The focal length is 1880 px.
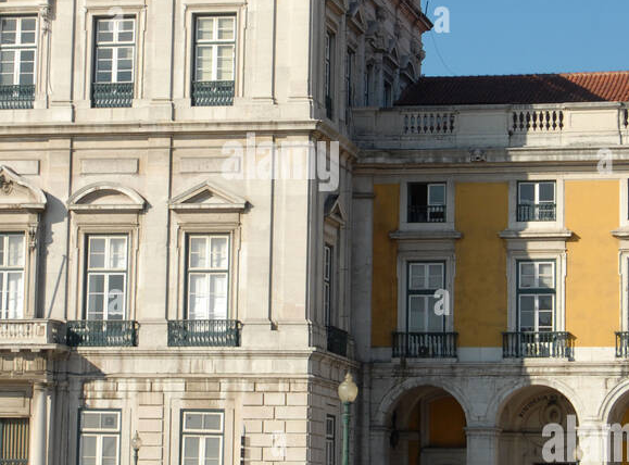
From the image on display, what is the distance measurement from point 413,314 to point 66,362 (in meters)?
10.8

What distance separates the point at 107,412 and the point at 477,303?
38.1 ft

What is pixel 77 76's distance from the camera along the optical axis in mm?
52376

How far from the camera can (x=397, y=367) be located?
55.3 metres

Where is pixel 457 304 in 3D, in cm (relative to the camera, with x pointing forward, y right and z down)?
(5552, 423, 213)

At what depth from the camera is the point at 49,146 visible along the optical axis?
52.2 metres

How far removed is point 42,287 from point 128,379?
363cm

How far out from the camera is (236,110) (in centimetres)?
5125

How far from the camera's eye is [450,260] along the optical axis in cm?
5569

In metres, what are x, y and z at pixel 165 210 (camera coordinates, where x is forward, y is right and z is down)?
(51.49, -4.09, -0.61)

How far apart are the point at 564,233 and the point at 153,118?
12595mm

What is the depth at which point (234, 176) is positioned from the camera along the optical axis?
5114 cm

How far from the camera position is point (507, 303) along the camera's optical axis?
181 ft

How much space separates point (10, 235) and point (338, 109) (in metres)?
10.2

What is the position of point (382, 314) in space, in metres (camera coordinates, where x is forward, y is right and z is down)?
(55.89, 2.03, 2.44)

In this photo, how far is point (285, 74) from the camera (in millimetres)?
51077

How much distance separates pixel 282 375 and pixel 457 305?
24.7 ft

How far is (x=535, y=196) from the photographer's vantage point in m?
55.6
